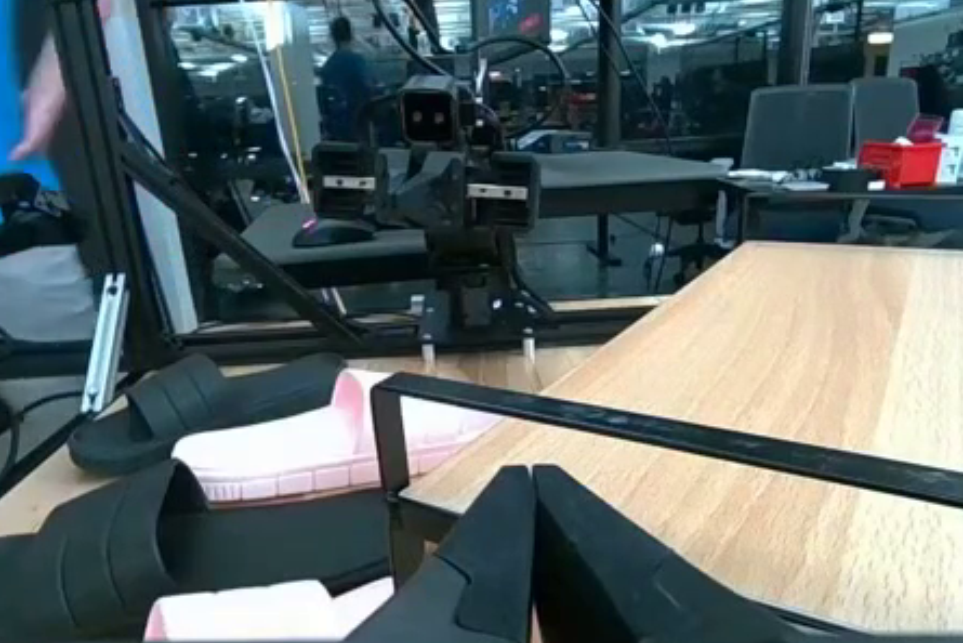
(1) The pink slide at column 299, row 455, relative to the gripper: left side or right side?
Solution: left
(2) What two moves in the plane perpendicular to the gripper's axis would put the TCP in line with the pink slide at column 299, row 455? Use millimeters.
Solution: left 133 millimeters, down 175 millimeters
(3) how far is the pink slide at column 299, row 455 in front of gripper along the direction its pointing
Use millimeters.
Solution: 351 millimeters
